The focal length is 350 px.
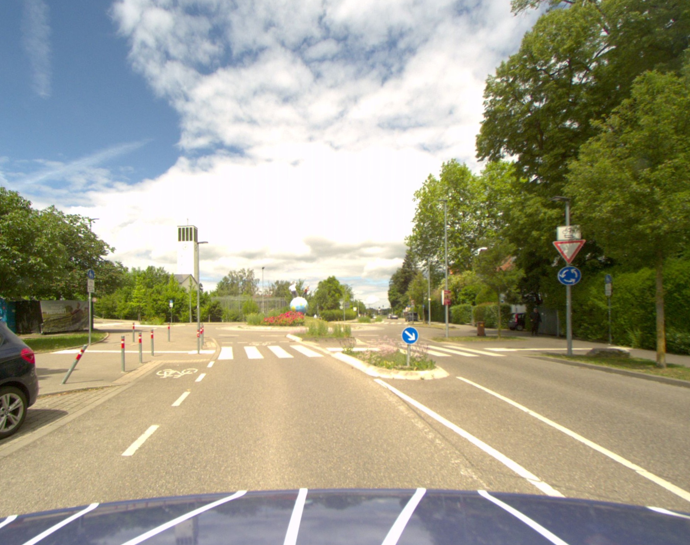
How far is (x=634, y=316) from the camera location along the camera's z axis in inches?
628

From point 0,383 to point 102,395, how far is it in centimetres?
297

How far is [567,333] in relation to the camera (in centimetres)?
2065

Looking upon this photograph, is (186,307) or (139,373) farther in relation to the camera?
(186,307)

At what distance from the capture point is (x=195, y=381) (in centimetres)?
780

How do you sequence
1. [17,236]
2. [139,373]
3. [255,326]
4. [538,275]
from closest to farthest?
[139,373]
[17,236]
[538,275]
[255,326]

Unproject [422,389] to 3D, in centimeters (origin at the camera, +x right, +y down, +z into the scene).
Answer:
(154, 242, 719)

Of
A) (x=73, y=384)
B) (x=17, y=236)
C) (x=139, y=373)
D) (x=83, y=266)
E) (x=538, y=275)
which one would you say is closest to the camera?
(x=73, y=384)

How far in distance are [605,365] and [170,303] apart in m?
47.5

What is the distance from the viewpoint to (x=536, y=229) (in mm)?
20626

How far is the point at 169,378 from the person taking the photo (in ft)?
26.2

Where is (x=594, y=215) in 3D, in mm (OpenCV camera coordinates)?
(6200, -1370, 9944)

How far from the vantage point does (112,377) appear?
7.95m

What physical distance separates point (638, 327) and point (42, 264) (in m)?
24.0

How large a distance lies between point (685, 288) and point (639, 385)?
7.42 metres

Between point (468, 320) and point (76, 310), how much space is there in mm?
37629

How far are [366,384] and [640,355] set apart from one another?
40.7 feet

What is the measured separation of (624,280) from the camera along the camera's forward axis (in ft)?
55.7

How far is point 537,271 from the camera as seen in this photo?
77.5 feet

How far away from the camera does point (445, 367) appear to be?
10.4 meters

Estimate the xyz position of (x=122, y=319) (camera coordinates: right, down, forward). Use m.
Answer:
(-31.28, 6.46, 44.81)

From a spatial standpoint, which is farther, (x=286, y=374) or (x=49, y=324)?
(x=49, y=324)

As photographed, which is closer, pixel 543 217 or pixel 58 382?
pixel 58 382
